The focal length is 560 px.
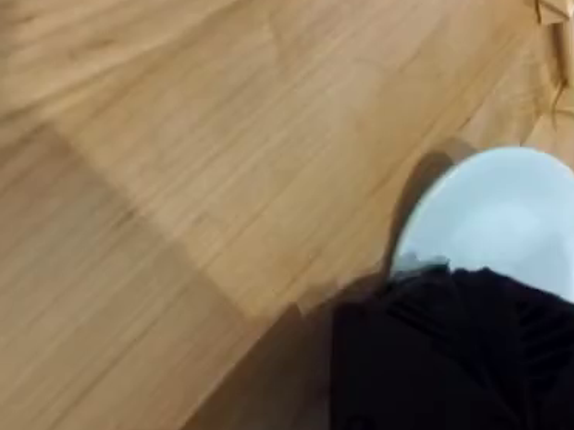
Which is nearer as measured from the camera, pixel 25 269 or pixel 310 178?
pixel 25 269

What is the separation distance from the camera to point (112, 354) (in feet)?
0.376

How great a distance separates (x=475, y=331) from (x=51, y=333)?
11.0 cm

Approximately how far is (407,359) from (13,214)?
96 mm

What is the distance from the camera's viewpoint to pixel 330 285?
0.170 m

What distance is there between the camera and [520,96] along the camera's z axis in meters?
0.288

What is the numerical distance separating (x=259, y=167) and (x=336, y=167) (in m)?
0.033

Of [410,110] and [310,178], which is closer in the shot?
[310,178]

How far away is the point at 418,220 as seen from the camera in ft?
0.637

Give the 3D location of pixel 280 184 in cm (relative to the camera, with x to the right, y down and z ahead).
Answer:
(-0.2, -0.8, 15.1)

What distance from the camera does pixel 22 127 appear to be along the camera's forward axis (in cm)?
10.0

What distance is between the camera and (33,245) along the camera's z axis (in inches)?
4.01

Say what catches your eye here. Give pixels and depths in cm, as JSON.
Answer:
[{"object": "rack", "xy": [570, 48], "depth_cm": 32.3}]

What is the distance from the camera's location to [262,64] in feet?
0.471

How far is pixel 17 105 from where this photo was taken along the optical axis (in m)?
0.099

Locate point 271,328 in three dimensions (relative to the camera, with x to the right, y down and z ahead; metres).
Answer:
(-0.004, 0.031, 0.151)

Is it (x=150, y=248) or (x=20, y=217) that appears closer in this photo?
(x=20, y=217)

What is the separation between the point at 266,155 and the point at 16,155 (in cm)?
6.2
